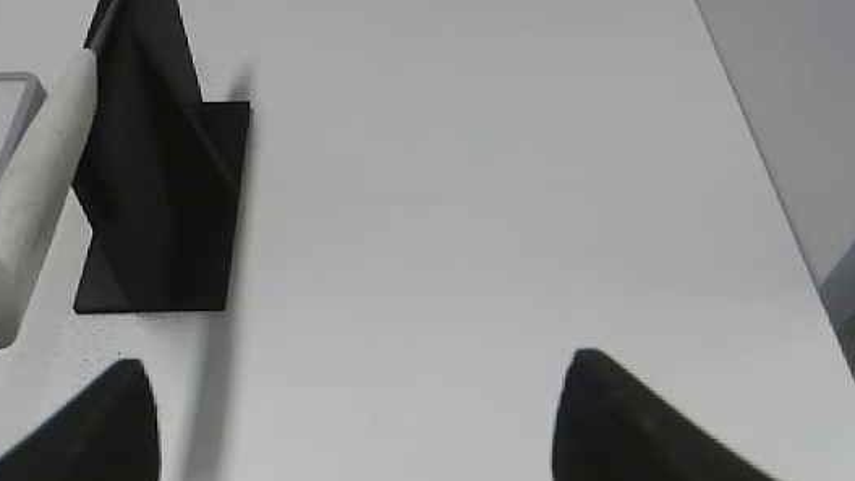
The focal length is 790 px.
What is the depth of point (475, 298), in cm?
41.4
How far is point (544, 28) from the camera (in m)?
0.542
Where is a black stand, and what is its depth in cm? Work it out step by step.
Position in the image: (162, 169)
Endpoints: (141, 312), (178, 5)
Size in the image = sqrt((178 - 141)^2 + (312 - 5)^2) = 309 px
True size ≈ 17.1 cm
Distance from the camera = focal length * true size / size in the image = 790 * 17.1 / 309 = 43.7 cm
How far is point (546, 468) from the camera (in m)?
0.359
